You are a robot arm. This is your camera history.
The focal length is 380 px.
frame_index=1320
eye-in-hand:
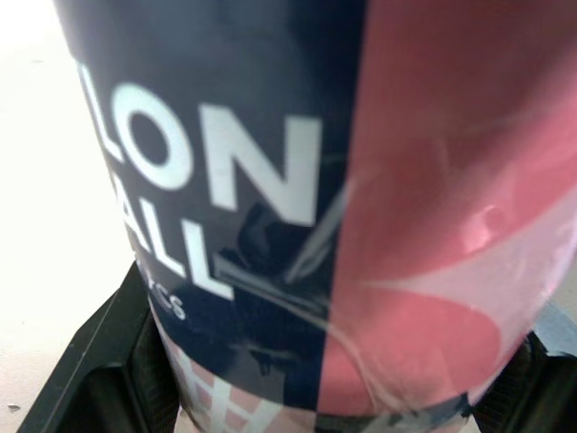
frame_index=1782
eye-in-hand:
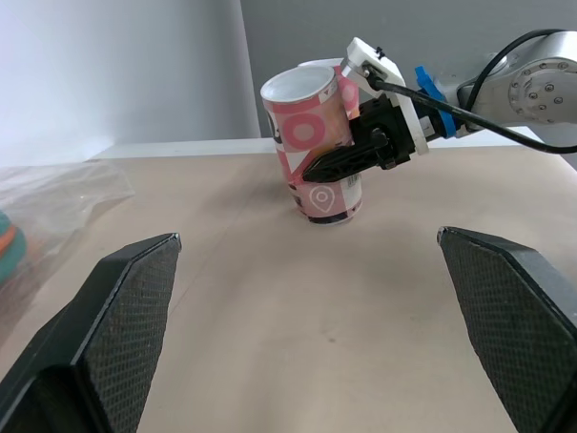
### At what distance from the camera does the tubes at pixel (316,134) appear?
Estimated at 0.330m.

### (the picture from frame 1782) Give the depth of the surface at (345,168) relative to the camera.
Roughly 0.341m from the viewpoint.

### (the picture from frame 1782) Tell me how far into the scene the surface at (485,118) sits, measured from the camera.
It's 0.311m away.

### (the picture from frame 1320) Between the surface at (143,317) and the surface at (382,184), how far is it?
Best guess: 0.047m.

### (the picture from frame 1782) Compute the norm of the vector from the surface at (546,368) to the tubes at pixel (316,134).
I get 0.285m.

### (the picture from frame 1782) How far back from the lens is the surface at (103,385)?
It's about 0.061m away.

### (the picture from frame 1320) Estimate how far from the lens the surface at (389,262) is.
Its depth is about 0.045m.

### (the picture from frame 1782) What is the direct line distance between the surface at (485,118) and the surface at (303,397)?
It comes to 0.260m.

